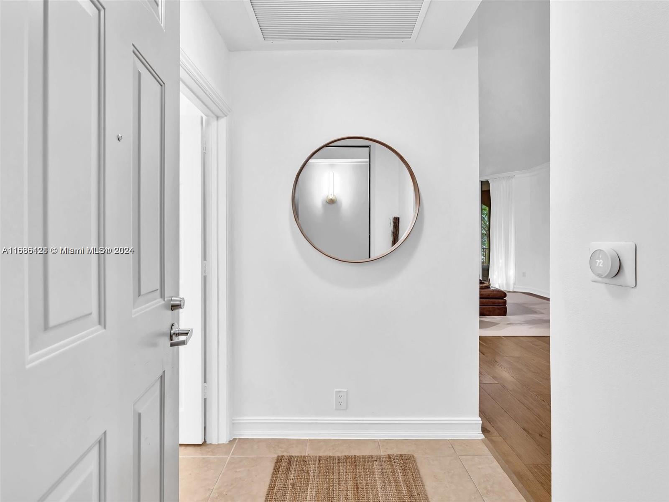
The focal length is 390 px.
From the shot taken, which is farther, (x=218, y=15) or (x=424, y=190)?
(x=424, y=190)

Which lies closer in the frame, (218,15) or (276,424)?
(218,15)

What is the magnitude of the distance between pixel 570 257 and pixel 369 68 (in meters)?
1.78

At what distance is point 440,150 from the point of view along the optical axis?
7.74 feet

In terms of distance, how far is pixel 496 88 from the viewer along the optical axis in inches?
160

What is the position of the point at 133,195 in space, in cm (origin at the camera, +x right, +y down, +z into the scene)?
(-44, -12, 87)

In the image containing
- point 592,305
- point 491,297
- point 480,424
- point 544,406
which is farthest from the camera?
point 491,297

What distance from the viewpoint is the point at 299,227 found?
2363 millimetres

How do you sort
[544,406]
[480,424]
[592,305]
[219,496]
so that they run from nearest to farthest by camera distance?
1. [592,305]
2. [219,496]
3. [480,424]
4. [544,406]

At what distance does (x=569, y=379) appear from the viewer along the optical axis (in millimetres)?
1018

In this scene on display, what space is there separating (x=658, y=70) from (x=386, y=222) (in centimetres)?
170

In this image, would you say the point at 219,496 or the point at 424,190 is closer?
the point at 219,496

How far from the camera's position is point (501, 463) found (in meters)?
2.09

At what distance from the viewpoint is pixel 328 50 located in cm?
235

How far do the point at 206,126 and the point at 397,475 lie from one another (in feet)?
7.07

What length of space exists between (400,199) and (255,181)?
89 cm

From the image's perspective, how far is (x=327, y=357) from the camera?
2.41 metres

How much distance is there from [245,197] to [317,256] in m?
0.56

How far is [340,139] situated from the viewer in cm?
235

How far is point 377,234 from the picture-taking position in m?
2.40

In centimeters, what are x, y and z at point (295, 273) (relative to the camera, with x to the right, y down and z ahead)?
(-24, 14, 240)

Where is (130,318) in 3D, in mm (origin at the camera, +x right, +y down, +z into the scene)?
(-434, 144, 839)

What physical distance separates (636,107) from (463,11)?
145 centimetres
